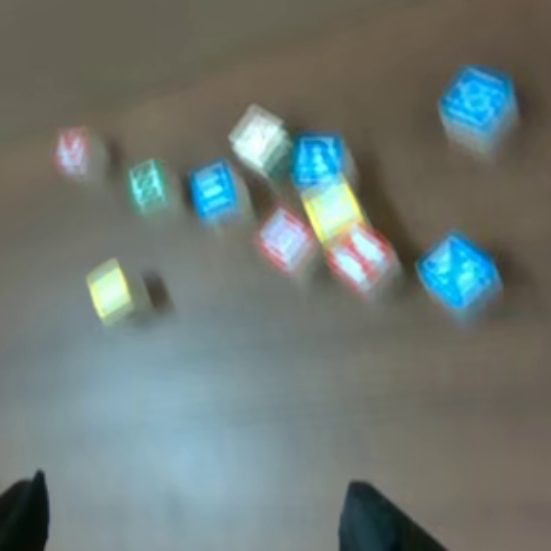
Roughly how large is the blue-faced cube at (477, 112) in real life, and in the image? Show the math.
Real span: about 4.6 cm
Edge pixels: (458, 143), (501, 74)
Span in pixels = sqrt((501 - 458)^2 + (143 - 74)^2) = 81 px
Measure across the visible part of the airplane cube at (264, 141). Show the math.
Real span: about 3.6 cm
Edge pixels: (249, 166), (279, 120)
Span in pixels = sqrt((279 - 249)^2 + (166 - 120)^2) = 55 px
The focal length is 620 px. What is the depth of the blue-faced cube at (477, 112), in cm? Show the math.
Depth = focal length * real span / span in pixels = 620 * 4.6 / 81 = 35.2 cm
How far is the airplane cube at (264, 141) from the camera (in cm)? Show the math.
Depth = focal length * real span / span in pixels = 620 * 3.6 / 55 = 40.6 cm
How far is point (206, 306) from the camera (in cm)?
43.5
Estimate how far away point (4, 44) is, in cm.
46.9
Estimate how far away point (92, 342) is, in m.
0.476
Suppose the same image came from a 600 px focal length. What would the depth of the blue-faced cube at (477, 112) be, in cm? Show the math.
Depth = focal length * real span / span in pixels = 600 * 4.6 / 81 = 34.1 cm
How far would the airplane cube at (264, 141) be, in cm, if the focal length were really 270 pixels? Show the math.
Depth = focal length * real span / span in pixels = 270 * 3.6 / 55 = 17.7 cm
